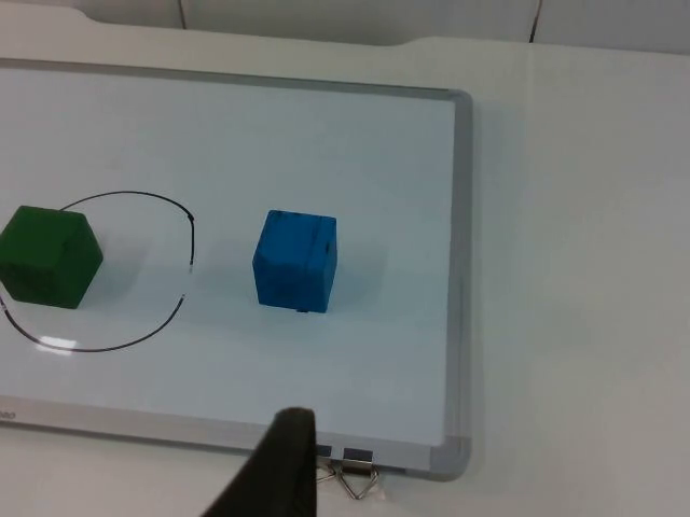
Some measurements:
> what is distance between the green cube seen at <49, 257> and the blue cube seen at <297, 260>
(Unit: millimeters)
163 millimeters.
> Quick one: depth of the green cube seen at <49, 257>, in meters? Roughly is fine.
0.43 meters.
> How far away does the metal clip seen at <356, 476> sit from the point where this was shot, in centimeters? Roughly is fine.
39 centimeters.
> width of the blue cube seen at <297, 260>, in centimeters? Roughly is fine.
6 centimeters.
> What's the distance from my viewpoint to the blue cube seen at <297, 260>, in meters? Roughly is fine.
0.43 meters.
